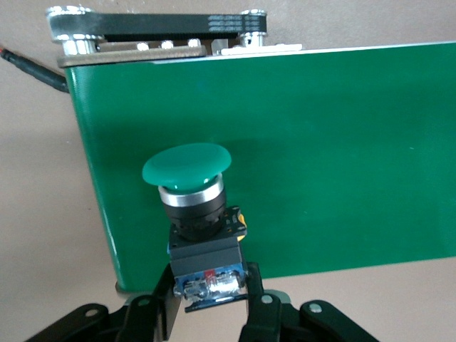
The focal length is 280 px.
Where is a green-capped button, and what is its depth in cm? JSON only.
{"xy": [182, 167], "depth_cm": 11.5}
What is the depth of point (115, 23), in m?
0.15
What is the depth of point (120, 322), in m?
0.11
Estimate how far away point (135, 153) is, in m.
0.17
